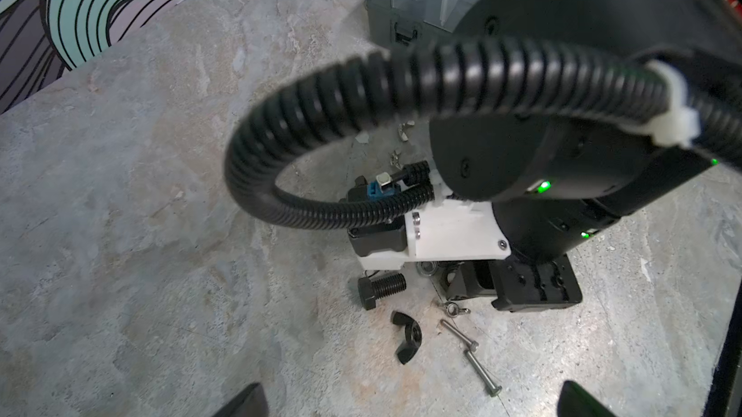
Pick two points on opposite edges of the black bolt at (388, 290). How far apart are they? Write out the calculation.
Actual span ~ 4.1 cm
Edges: (359, 294), (406, 288)
Span in the image = sqrt((406 - 359)**2 + (294 - 288)**2) = 47 px
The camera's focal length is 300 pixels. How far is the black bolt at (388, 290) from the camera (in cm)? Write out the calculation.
Depth = focal length * actual span / span in the image = 300 * 4.1 / 47 = 26.2 cm
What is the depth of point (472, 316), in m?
0.275
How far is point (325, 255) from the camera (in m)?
0.287
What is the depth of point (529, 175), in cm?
8.5
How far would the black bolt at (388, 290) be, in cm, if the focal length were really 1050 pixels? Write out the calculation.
Depth = focal length * actual span / span in the image = 1050 * 4.1 / 47 = 91.6 cm
